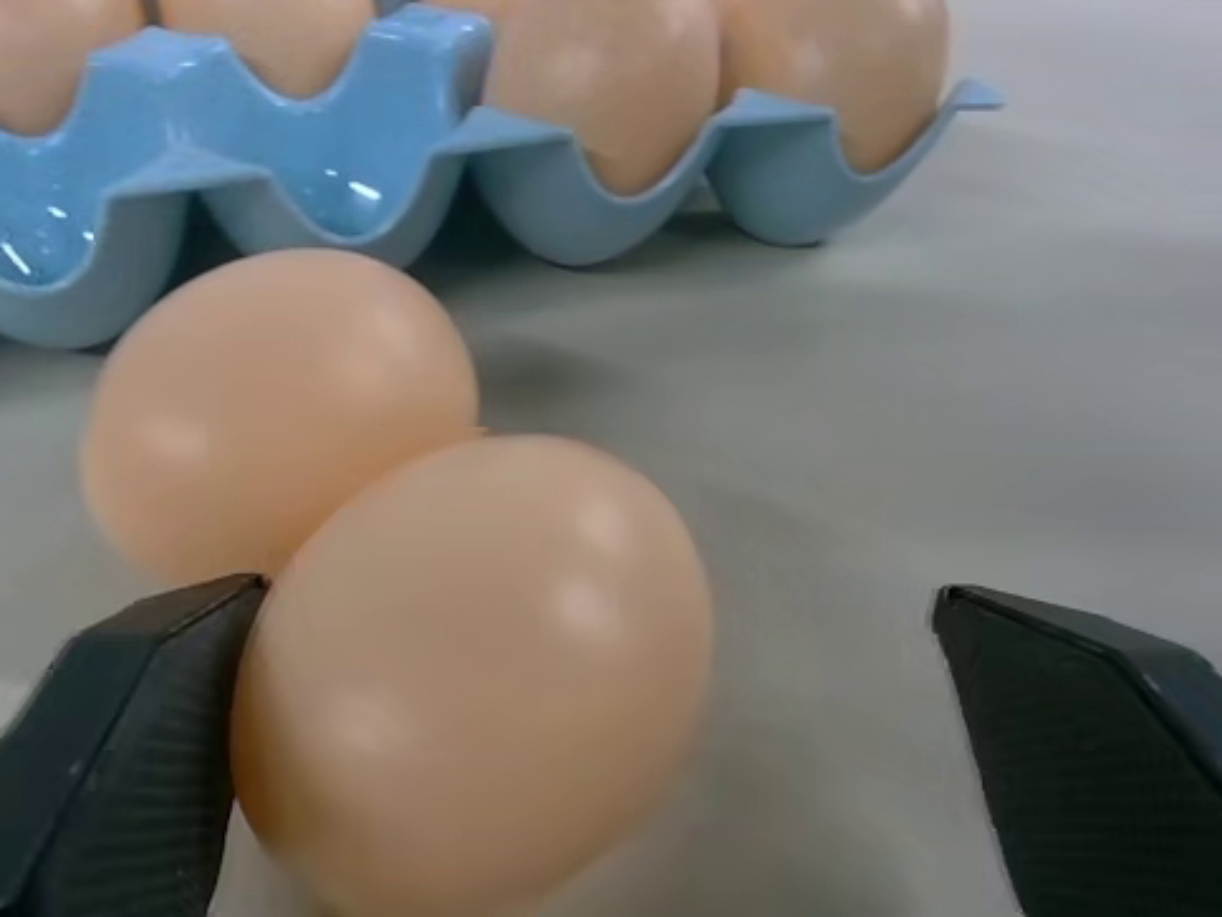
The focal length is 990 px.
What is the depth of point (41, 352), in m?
0.18
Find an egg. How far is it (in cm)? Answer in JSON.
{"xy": [478, 660], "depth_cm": 7.8}
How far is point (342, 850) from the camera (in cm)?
8.0
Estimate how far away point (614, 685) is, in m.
0.08
